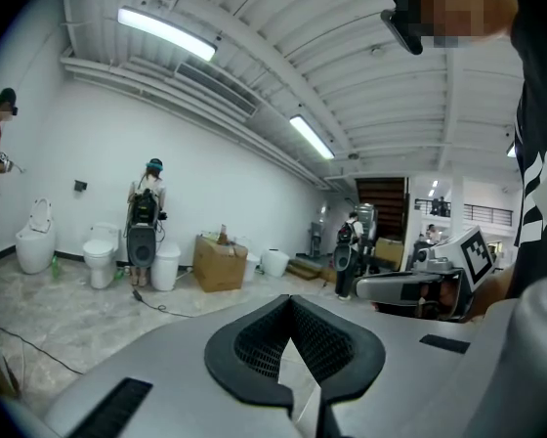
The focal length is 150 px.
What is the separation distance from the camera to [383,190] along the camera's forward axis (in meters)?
3.329

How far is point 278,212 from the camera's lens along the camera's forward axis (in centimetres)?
363.4

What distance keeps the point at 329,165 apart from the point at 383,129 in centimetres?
165.6

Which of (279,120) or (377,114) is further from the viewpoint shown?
(279,120)

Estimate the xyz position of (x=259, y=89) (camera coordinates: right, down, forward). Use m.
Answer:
(-0.241, -1.862, 1.752)

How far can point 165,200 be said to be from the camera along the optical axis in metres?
2.036

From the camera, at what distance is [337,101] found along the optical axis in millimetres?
1643

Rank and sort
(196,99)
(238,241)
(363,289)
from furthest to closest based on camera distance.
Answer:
(238,241), (196,99), (363,289)

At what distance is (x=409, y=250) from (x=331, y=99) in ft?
10.892

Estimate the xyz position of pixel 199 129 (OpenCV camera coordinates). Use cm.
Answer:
(-128.6, -153.0, 222.7)

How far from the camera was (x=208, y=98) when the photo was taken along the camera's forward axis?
171.8cm

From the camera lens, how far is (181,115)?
192.5cm

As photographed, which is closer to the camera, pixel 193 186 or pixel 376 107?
pixel 376 107

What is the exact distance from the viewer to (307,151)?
10.500ft

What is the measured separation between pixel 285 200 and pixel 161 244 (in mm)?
2818

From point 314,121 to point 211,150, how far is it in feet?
6.010

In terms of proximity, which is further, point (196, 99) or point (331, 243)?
point (331, 243)

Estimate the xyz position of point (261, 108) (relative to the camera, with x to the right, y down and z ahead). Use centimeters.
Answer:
(-23.4, -184.2, 214.7)

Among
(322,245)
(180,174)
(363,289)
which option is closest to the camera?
(363,289)

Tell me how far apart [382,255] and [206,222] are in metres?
3.440

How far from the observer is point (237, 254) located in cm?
205.9

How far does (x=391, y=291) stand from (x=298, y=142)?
3330 millimetres

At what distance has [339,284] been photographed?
2386mm
